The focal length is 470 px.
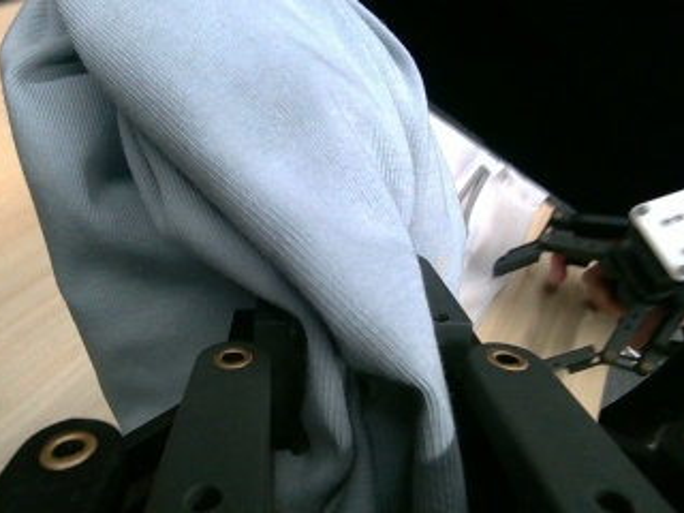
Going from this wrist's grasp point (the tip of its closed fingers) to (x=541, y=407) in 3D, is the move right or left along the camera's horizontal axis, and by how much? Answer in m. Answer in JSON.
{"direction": "right", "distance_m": 0.027}

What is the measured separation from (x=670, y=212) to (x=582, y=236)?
0.254 ft

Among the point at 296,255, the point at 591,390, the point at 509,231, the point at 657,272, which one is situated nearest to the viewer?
the point at 296,255

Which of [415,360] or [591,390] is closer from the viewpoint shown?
[415,360]

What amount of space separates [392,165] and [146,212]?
2.15 inches

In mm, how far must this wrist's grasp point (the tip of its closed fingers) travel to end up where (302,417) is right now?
38

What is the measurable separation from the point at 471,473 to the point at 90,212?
8.8 centimetres

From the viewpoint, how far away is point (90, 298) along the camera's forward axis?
10.3 cm

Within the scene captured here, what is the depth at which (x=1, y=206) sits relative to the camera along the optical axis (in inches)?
11.03

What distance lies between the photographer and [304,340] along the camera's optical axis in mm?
82

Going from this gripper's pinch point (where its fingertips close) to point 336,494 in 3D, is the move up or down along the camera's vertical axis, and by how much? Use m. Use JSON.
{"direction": "down", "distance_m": 0.035}

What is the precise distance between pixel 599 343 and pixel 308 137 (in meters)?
0.43

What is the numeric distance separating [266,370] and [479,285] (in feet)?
1.18

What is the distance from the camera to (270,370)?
6.9cm

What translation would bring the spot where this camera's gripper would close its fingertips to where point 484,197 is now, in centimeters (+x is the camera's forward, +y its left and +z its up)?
(36.2, -14.1, 6.6)

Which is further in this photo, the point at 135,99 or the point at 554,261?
the point at 554,261

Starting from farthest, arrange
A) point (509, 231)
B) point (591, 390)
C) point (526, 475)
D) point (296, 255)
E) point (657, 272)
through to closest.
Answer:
1. point (509, 231)
2. point (591, 390)
3. point (657, 272)
4. point (296, 255)
5. point (526, 475)

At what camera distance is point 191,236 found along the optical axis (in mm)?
85

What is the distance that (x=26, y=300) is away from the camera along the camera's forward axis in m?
0.26

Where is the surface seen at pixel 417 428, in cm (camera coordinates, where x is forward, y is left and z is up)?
(6.9, -1.1, -2.5)

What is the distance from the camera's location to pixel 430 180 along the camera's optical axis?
0.13 meters

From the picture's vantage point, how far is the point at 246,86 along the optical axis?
8.5 centimetres

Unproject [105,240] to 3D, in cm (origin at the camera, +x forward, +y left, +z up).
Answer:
(9.8, 5.2, 0.4)

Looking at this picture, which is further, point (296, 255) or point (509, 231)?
point (509, 231)

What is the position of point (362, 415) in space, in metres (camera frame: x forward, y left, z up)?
(0.081, -0.003, -0.028)

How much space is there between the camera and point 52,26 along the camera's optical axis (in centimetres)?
10.3
